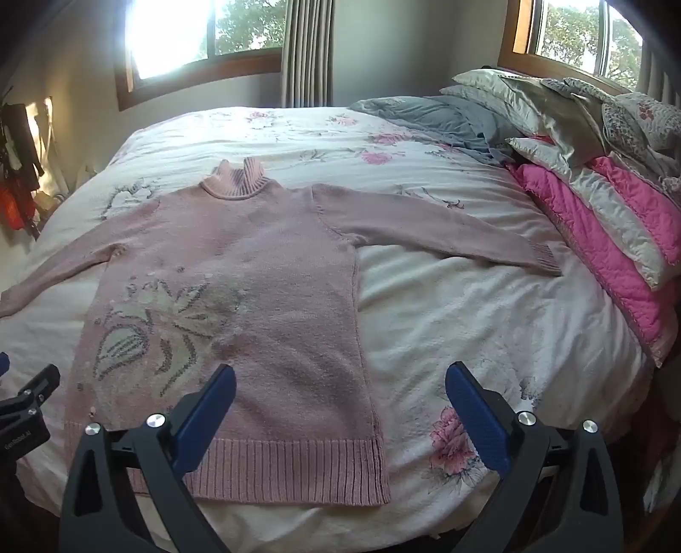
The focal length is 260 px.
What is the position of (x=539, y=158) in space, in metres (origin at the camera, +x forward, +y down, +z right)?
(0.560, -0.410, 0.623)

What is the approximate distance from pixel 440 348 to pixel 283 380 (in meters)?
0.198

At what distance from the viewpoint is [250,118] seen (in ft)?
3.091

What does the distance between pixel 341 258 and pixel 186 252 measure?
0.853ft

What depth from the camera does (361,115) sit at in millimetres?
1016

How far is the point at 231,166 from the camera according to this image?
57.1cm

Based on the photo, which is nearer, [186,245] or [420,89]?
[186,245]

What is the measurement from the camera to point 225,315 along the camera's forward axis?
0.331 metres

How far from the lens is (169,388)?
10.11 inches

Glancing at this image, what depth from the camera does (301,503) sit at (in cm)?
20.0

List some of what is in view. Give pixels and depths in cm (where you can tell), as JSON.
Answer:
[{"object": "pink quilted cover", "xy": [594, 237]}, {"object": "sweater", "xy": [264, 297], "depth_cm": 34.9}, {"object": "grey blanket", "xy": [443, 122], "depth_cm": 84.9}]

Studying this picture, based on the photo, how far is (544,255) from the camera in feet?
1.496

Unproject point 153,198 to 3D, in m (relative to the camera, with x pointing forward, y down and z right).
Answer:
(0.428, -0.196, -0.400)

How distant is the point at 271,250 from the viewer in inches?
16.03

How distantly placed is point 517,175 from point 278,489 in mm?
971

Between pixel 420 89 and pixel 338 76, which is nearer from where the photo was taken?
pixel 338 76

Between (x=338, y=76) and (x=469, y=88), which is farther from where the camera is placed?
(x=338, y=76)

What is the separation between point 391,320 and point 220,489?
0.295m
